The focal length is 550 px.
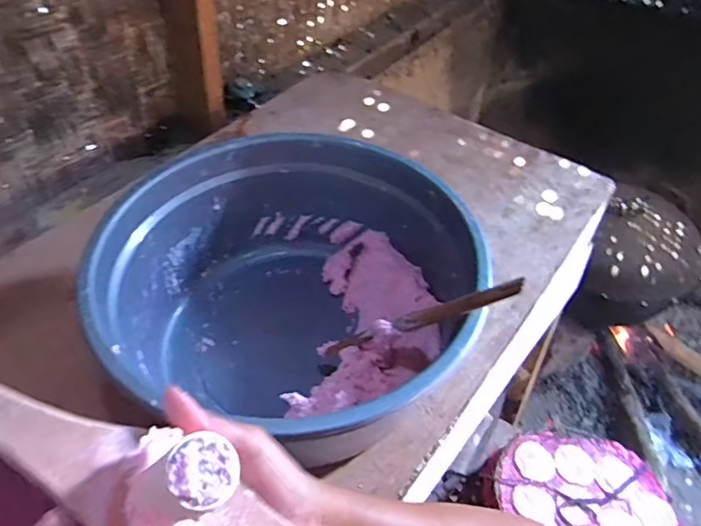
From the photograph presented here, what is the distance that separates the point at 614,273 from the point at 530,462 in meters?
0.651

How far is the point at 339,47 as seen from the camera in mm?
1454

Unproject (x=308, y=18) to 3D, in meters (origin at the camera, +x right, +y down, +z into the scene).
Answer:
(-0.102, -0.594, 1.339)

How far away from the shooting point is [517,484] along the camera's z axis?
1055 millimetres

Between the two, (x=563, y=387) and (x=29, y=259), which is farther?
(x=563, y=387)

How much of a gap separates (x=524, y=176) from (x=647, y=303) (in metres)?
0.870

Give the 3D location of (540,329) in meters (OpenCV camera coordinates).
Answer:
(0.410, 0.144, 1.177)

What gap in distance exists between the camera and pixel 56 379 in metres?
0.597

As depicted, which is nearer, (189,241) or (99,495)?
(99,495)

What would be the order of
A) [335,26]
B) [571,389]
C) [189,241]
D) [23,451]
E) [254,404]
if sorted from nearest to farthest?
[23,451]
[254,404]
[189,241]
[335,26]
[571,389]

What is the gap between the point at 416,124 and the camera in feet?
3.440

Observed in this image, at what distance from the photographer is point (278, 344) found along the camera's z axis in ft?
2.299

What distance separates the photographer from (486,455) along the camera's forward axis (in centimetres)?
118.6

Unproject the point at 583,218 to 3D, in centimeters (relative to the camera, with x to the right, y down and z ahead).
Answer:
(38.1, -7.3, 89.7)

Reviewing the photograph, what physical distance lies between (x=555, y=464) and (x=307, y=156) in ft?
2.704

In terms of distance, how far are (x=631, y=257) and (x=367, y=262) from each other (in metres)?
1.105

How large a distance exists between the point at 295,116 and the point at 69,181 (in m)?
0.437

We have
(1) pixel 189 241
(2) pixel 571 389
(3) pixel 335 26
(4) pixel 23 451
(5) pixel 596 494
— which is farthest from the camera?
(2) pixel 571 389

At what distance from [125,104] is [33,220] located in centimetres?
27.2

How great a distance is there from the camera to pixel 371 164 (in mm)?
706

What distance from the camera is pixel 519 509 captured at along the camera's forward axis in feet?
3.381

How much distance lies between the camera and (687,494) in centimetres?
152.1
